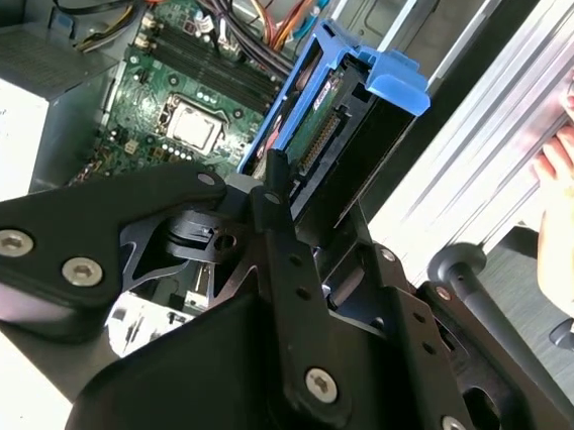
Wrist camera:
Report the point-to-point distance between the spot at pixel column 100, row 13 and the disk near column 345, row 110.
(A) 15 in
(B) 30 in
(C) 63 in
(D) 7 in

(A) 15 in

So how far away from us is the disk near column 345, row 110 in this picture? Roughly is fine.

5 in.

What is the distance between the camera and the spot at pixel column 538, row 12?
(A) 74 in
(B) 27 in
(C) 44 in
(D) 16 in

(D) 16 in

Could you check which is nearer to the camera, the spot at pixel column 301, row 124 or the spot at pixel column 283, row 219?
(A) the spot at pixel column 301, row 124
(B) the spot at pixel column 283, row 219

(B) the spot at pixel column 283, row 219

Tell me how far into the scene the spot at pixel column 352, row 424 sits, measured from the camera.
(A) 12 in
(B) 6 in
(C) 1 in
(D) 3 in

(D) 3 in

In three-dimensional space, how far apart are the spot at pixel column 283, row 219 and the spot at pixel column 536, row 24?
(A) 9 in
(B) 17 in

(B) 17 in

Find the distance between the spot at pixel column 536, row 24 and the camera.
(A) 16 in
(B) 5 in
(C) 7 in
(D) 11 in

(A) 16 in

